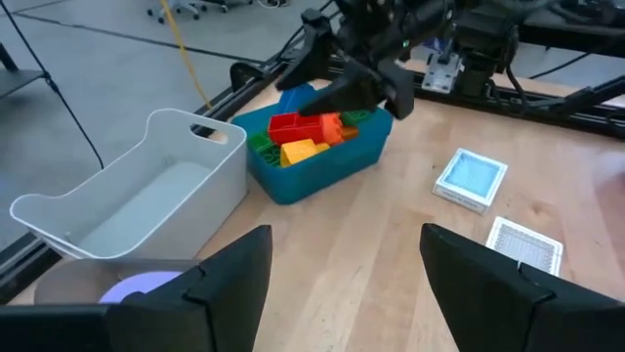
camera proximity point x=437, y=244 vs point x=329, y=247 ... point x=437, y=244
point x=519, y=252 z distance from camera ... 12.3 inches
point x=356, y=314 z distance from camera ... 11.3 inches
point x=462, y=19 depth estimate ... 18.7 inches
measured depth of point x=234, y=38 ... 129.8 inches
